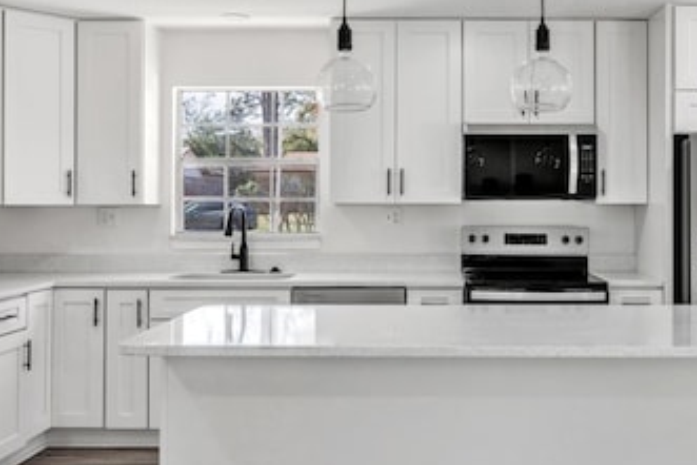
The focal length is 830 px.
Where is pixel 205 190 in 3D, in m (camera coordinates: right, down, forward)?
(-0.88, -0.27, 5.29)

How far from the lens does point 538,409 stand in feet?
8.30

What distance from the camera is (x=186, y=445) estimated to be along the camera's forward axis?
2631 mm

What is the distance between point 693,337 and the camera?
92.1 inches

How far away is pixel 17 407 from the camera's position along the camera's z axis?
164 inches

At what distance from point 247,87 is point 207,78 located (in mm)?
245

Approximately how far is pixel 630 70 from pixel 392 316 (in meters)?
2.49

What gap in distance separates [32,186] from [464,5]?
8.29 feet

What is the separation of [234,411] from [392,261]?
258cm

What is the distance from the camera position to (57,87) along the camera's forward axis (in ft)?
15.7

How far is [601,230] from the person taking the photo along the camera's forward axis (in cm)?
491

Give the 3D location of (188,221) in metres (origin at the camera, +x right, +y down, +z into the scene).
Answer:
(-0.98, -0.07, 5.28)

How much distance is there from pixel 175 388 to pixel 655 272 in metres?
2.77

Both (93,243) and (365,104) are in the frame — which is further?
(93,243)

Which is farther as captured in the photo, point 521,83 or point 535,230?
point 535,230

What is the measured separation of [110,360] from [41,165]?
115 cm

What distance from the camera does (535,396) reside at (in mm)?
2532

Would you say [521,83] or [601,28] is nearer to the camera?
[521,83]

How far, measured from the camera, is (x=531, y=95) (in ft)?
7.94

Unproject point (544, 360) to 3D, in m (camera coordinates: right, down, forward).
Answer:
(0.61, 0.40, 2.52)

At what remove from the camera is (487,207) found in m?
4.98
